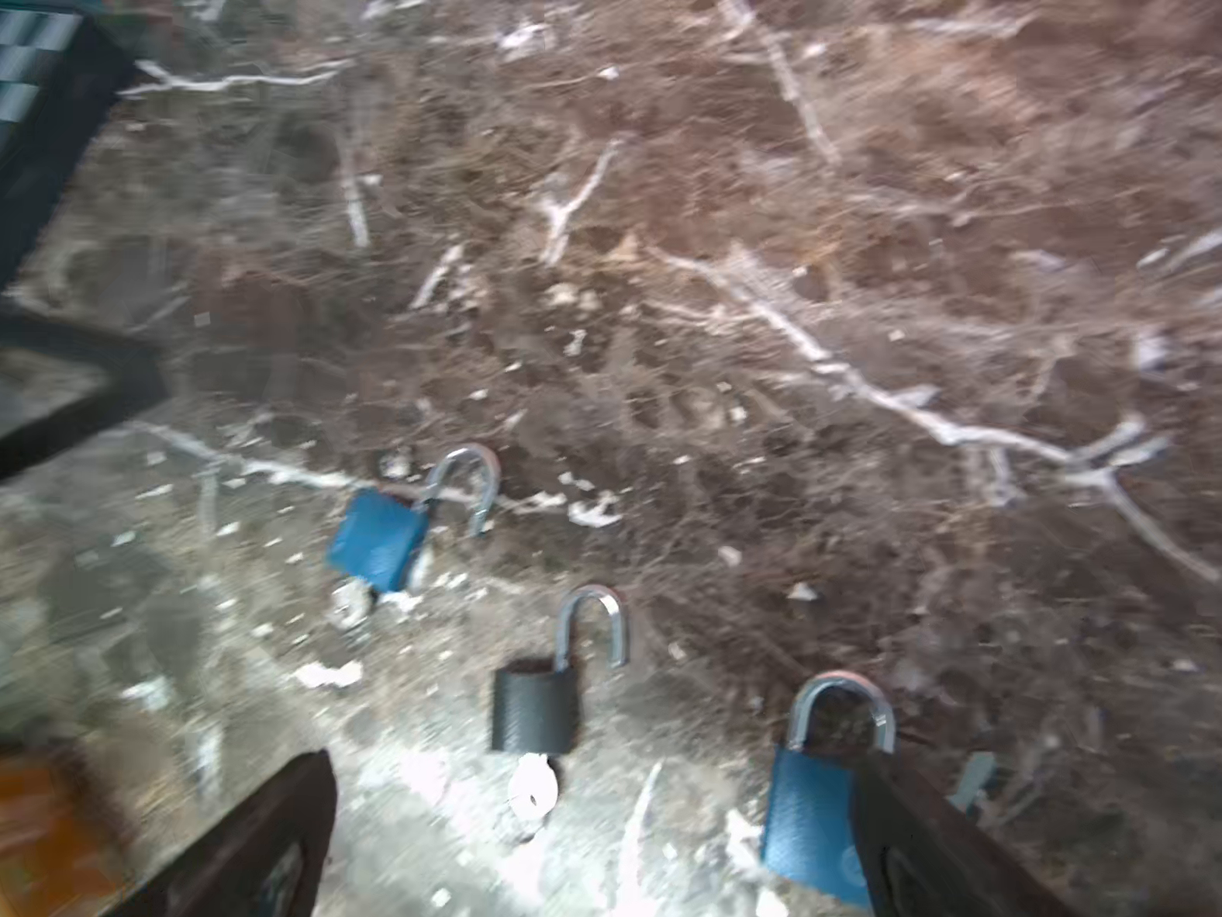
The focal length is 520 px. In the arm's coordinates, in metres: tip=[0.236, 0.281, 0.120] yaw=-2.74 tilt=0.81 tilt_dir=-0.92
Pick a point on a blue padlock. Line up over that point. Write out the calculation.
Blue padlock: pixel (808, 851)
Going straight down, the gripper lands at: (656, 718)
Offset right in the picture ≈ 0.048 m
Offset up in the picture ≈ -0.033 m
Picture right, in the arm's axes = (cos(yaw), sin(yaw)) = (cos(-2.74), sin(-2.74)) = (-0.920, -0.391)
Picture up, in the arm's axes = (-sin(yaw), cos(yaw)) = (0.391, -0.920)
Move = offset right × picture right + offset up × picture up = 0.048 × (-0.920, -0.391) + (-0.033) × (0.391, -0.920) = (-0.057, 0.012) m
Goal = tip + move = (0.236, 0.281) + (-0.057, 0.012) = (0.179, 0.293) m
Distance to move = √((-0.057)² + 0.012²) = 0.058 m
Lined up to begin with (within 0.02 m)? 0.058 ≥ 0.02, so no
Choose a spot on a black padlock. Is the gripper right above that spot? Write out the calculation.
Black padlock: pixel (534, 706)
Going straight down, the gripper lands at: (656, 718)
Offset right in the picture ≈ -0.044 m
Offset up in the picture ≈ 0.004 m
Picture right, in the arm's axes = (cos(yaw), sin(yaw)) = (cos(-2.74), sin(-2.74)) = (-0.920, -0.391)
Picture up, in the arm's axes = (-sin(yaw), cos(yaw)) = (0.391, -0.920)
Move = offset right × picture right + offset up × picture up = -0.044 × (-0.920, -0.391) + 0.004 × (0.391, -0.920) = (0.042, 0.014) m
Goal = tip + move = (0.236, 0.281) + (0.042, 0.014) = (0.278, 0.295) m
Distance to move = √(0.042² + 0.014²) = 0.044 m
Lined up (within 0.02 m)? 0.044 ≥ 0.02, so no
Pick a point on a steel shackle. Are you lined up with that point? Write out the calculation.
Steel shackle: pixel (834, 680)
Going straight down, the gripper lands at: (656, 718)
Offset right in the picture ≈ 0.062 m
Offset up in the picture ≈ 0.014 m
Picture right, in the arm's axes = (cos(yaw), sin(yaw)) = (cos(-2.74), sin(-2.74)) = (-0.920, -0.391)
Picture up, in the arm's axes = (-sin(yaw), cos(yaw)) = (0.391, -0.920)
Move = offset right × picture right + offset up × picture up = 0.062 × (-0.920, -0.391) + 0.014 × (0.391, -0.920) = (-0.052, -0.037) m
Goal = tip + move = (0.236, 0.281) + (-0.052, -0.037) = (0.184, 0.244) m
Distance to move = √((-0.052)² + (-0.037)²) = 0.064 m
Lined up (within 0.02 m)? 0.064 ≥ 0.02, so no
